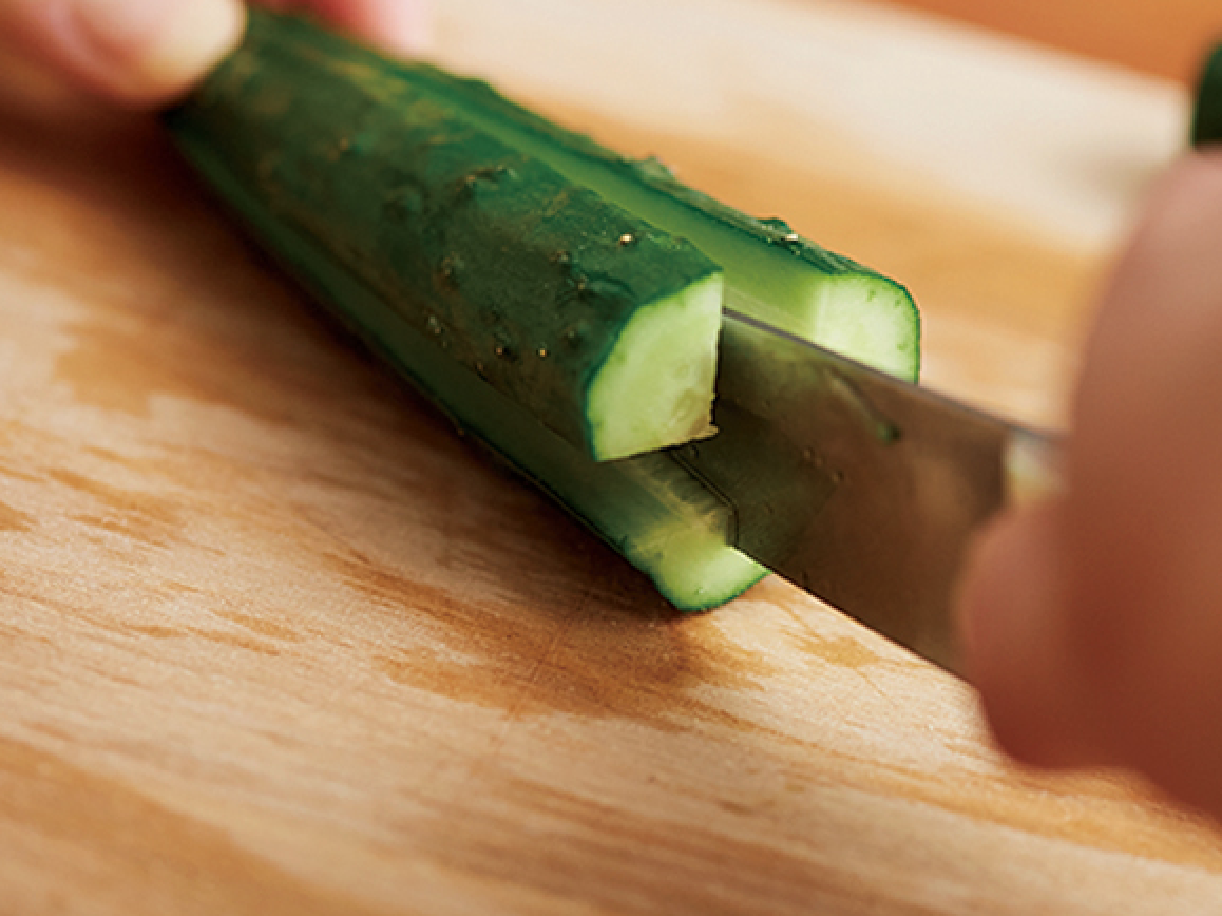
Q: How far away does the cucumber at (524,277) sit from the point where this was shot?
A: 0.171 m
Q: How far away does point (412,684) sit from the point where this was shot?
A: 0.163 m
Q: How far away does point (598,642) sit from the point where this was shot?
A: 0.171 m
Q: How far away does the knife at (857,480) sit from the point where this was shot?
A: 0.152 m
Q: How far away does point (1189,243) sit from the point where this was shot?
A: 0.123 m
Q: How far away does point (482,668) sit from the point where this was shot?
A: 0.166 m
